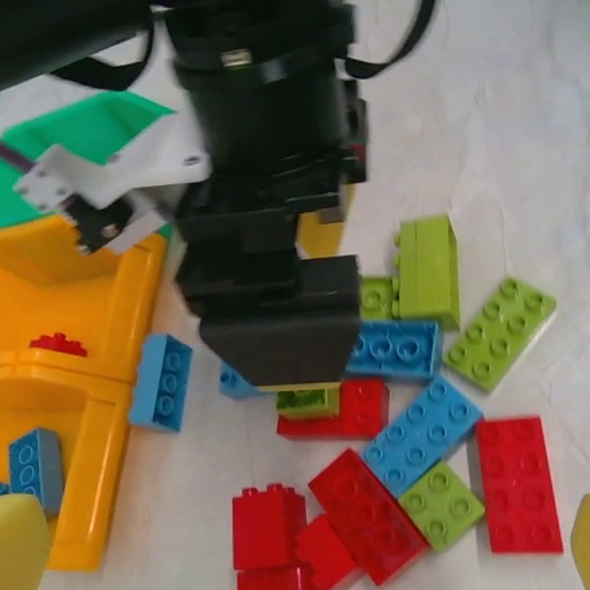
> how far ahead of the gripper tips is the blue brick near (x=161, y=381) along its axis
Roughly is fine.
Approximately 24 cm.
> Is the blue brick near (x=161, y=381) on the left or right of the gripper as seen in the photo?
My answer: left.
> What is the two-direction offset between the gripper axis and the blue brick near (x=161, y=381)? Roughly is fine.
Shift 10 cm left and 12 cm down.
